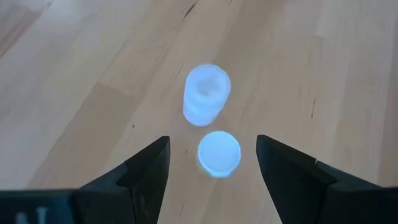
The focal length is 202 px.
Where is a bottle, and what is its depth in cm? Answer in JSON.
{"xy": [219, 153], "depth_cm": 12.0}
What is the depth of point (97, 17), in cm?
22.0
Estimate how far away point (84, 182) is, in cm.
16.7
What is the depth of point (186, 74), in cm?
20.6
